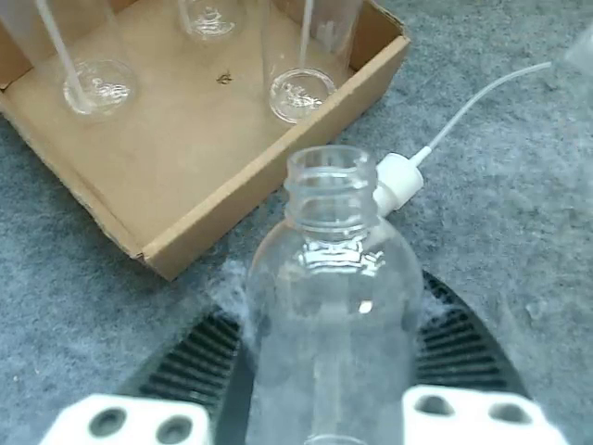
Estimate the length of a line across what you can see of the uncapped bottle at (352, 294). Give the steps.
Physical size ~ 4.3 cm
Endpoints: (246, 294), (422, 294)
Size in the image = 422 - 246 = 176 px
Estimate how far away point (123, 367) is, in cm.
17.7
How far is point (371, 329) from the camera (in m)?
0.090
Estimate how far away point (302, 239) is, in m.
0.092
